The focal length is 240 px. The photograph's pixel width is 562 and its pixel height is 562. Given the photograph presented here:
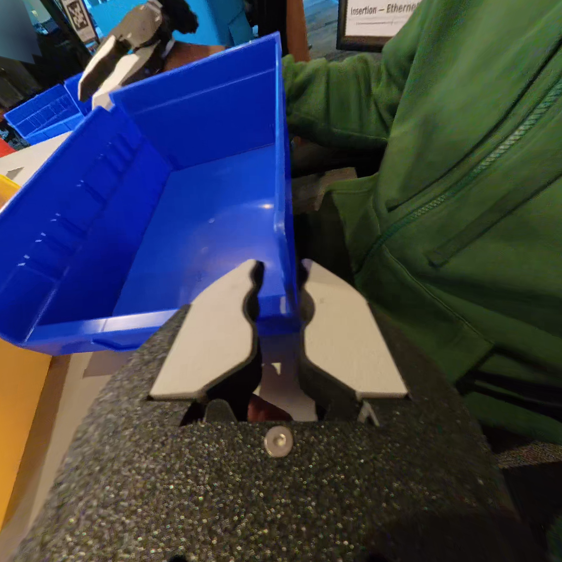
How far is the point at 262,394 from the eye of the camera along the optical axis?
0.160m

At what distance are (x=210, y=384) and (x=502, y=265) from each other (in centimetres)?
21.8

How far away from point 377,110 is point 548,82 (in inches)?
8.21

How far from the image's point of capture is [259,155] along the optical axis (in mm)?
306

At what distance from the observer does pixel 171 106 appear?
273 millimetres

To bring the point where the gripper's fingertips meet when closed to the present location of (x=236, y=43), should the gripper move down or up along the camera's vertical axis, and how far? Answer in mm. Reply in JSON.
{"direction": "up", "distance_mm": 757}

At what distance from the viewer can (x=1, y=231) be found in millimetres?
158

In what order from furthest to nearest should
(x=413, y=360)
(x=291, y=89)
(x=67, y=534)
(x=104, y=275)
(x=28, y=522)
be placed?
1. (x=291, y=89)
2. (x=104, y=275)
3. (x=28, y=522)
4. (x=413, y=360)
5. (x=67, y=534)

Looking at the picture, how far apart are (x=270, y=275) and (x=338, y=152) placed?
34.3cm

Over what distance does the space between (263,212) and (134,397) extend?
21.5 centimetres

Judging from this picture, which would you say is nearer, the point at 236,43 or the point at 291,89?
the point at 291,89

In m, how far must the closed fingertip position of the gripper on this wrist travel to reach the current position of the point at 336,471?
0.109

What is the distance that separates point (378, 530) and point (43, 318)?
0.230 metres

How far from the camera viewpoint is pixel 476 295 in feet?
0.643

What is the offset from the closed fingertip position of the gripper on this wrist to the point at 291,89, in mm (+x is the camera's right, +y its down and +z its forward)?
(14, -238, 162)

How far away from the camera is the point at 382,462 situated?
0.047 meters

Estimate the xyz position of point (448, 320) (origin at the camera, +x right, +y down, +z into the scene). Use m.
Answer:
(0.153, 0.036, 0.215)

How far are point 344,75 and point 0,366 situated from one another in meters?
0.460

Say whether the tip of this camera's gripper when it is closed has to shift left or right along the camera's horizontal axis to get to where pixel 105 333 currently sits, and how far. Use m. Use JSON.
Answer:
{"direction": "left", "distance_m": 0.107}

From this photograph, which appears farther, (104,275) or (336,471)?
(104,275)

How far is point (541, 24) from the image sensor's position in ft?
0.486

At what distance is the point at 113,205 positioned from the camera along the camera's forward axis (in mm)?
246

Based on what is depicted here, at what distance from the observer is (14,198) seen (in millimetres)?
169

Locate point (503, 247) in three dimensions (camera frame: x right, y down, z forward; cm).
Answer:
(16.4, -2.5, 17.4)

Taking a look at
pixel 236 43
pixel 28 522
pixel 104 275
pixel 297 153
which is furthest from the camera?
pixel 236 43

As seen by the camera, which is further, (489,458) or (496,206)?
(496,206)

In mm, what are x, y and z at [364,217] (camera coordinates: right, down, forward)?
(101, -77, 286)
